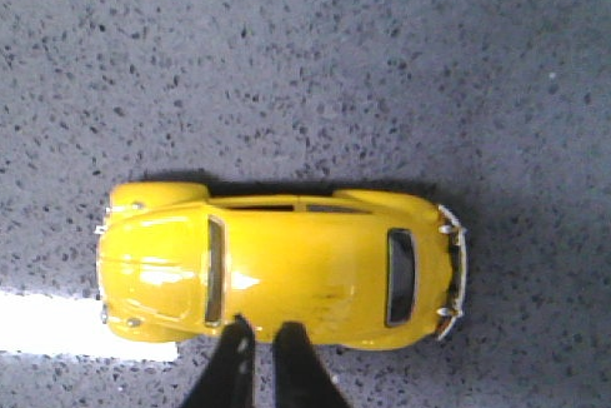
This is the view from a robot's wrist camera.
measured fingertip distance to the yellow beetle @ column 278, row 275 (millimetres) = 45
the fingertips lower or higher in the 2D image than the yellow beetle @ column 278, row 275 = lower
